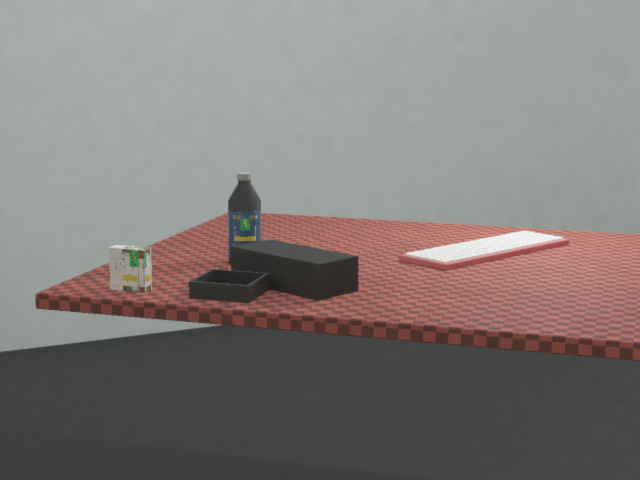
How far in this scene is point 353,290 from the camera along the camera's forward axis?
213.7cm

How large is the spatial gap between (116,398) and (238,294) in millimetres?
1955

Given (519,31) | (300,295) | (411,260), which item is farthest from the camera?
(519,31)

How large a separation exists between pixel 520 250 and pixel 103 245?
2.41m

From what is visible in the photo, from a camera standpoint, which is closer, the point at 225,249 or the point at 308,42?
the point at 225,249

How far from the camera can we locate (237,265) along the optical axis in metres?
2.21

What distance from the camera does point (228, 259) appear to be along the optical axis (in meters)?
2.39

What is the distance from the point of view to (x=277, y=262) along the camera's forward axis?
2.13 meters

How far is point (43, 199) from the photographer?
172.89 inches

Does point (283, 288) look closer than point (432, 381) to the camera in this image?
Yes

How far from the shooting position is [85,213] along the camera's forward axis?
4478 millimetres

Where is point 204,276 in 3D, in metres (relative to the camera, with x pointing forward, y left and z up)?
(2.131, 0.215, -0.068)

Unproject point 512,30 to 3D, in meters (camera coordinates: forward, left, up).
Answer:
(5.282, -0.888, 0.967)

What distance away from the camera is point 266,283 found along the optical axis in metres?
2.13

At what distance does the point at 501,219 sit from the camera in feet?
17.83

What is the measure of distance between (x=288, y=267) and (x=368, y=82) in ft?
9.73

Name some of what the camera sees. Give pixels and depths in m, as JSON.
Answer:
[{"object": "box", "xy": [299, 268], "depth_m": 2.093}, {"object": "tray", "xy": [229, 291], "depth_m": 2.053}]

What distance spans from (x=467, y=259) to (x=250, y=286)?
0.55 metres
